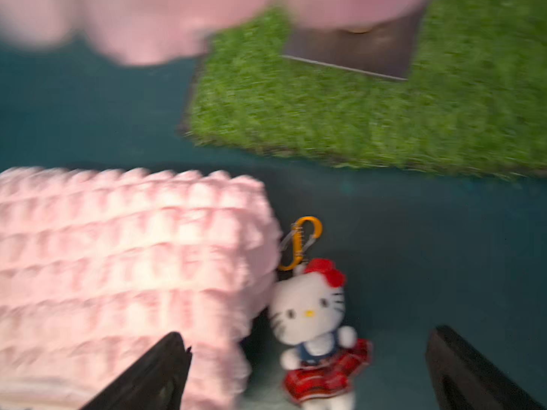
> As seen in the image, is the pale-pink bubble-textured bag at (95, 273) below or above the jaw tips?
Above
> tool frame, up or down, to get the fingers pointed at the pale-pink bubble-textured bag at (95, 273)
Down
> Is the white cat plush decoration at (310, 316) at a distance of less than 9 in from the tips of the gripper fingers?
Yes
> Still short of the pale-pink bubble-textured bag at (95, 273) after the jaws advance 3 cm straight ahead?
Yes
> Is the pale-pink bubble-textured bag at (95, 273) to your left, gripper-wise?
Yes
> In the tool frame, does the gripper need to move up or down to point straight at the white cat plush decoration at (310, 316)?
Down
